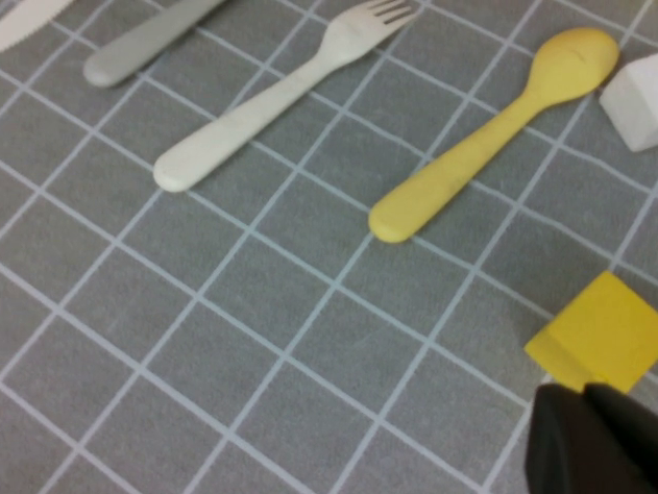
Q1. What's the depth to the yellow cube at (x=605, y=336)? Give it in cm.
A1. 23.2 cm

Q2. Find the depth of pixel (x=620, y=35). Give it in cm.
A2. 32.5 cm

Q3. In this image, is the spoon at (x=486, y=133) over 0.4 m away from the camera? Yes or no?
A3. No

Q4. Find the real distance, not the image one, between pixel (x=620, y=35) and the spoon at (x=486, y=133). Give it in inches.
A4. 3.7 in

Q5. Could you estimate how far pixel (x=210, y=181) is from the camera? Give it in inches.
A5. 11.9 in

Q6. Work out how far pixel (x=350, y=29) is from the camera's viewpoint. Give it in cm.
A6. 32.0 cm

